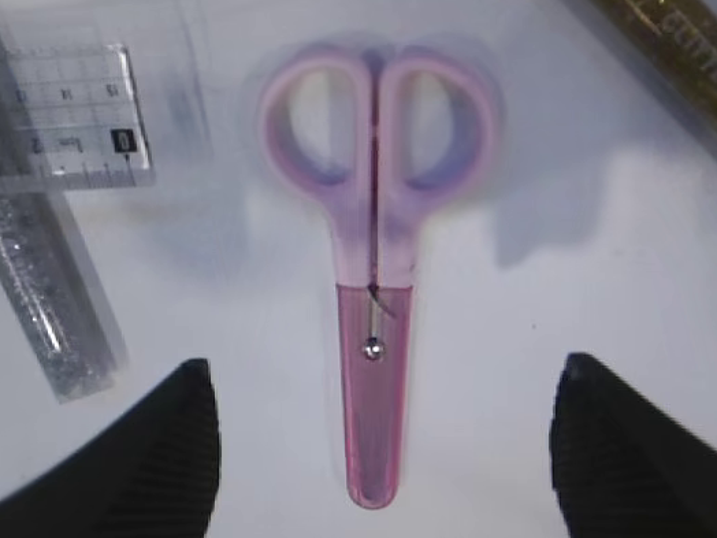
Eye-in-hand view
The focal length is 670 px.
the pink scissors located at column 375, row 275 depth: 0.160 m
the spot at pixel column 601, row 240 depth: 0.154 m
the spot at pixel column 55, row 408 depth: 0.198 m
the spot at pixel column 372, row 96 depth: 0.146 m
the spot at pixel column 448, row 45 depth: 0.140 m
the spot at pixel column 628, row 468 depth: 0.089 m
